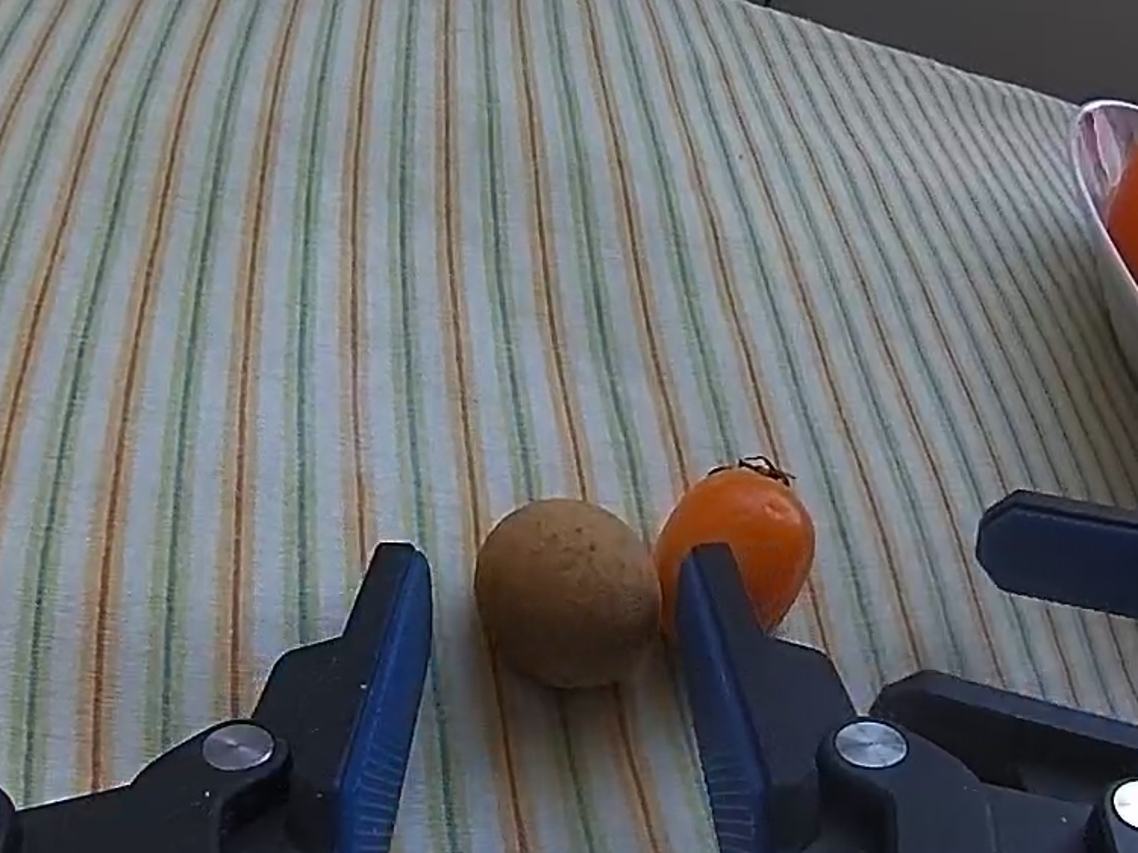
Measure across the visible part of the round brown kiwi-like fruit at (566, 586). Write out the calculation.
Real span: about 2.7 cm
Edges: (566, 499), (566, 688)
Span in pixels = 688 - 499 = 189 px
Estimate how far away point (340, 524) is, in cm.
13.3
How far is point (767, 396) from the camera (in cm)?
17.5
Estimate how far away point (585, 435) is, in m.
0.158
